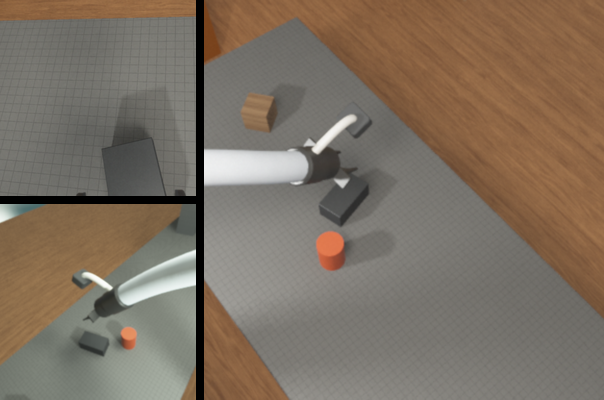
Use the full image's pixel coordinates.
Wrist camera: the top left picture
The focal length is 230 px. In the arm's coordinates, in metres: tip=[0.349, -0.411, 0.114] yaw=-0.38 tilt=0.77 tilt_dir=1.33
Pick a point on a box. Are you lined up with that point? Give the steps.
Box: at (133, 169)
Spot straight below the gripper: (147, 181)
Offset right in the image ≈ -0.013 m
Offset up in the image ≈ 0.011 m
Image right, in the arm's axes = (cos(yaw), sin(yaw)) = (cos(-0.38), sin(-0.38)) = (0.929, -0.371)
Image up, in the arm's axes = (-sin(yaw), cos(yaw)) = (0.371, 0.929)
Move = offset right · image right + offset up · image up = -0.013 · (0.929, -0.371) + 0.011 · (0.371, 0.929) = (-0.008, 0.015) m
New position = tip + move = (0.349, -0.411) + (-0.008, 0.015) = (0.341, -0.396) m
Distance to move = √((-0.008)² + 0.015²) = 0.017 m
Lined up (within 0.02 m)? 0.017 < 0.02, so yes
